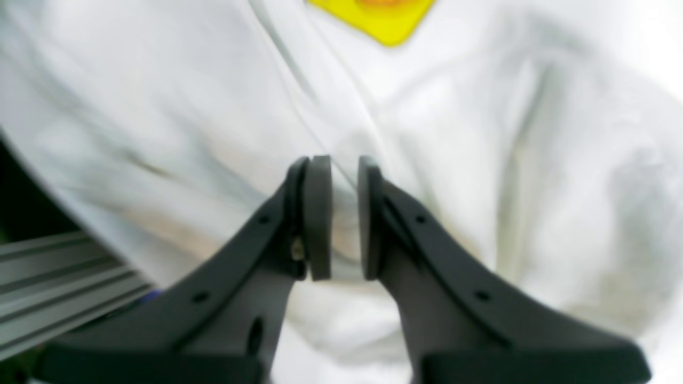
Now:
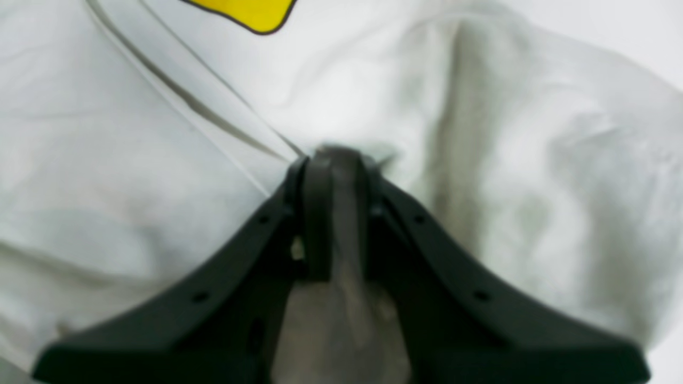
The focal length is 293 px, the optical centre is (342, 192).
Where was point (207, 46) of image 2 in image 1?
out of view
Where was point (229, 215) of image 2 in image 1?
[451, 113]
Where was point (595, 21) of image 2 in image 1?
out of view
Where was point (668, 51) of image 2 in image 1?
out of view
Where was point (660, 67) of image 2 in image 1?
out of view
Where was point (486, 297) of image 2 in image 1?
on the gripper
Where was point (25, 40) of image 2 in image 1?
out of view
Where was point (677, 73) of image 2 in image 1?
out of view
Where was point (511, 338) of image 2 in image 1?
on the gripper
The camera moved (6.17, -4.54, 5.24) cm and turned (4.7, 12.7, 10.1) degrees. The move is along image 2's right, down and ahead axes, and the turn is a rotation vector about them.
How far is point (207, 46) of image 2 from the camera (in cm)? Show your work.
Same point in image 1: out of view, so can't triangulate
Depth ≈ 12.0 cm
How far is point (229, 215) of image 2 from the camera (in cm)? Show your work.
Same point in image 1: (451, 113)
Lens distortion: small
With the camera's turn undone = (451, 113) rotated by (-4.7, -12.7, -10.1) degrees = (368, 130)
Shift in x = 368 − 229 = 139 px
Pixels from centre = 368 − 342 = 26 px
Depth = (focal length × move right − pixels from centre × move ahead) / shift = (293 × 6.17 − 26 × 5.24) / 139 = (1807.81 − 136.24) / 139 = 1671.57 / 139 = 12.0 cm
